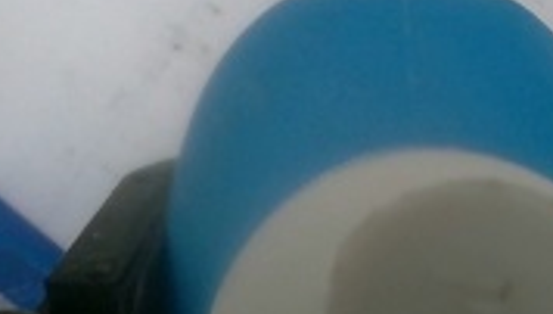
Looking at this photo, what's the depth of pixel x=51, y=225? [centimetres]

43.0 centimetres

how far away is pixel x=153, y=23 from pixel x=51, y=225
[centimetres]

14.2 centimetres

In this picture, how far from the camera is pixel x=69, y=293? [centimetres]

7.3 centimetres

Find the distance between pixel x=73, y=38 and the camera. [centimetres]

42.1 centimetres

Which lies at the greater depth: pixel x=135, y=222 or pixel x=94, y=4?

pixel x=94, y=4

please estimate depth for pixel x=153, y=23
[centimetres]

41.2 centimetres

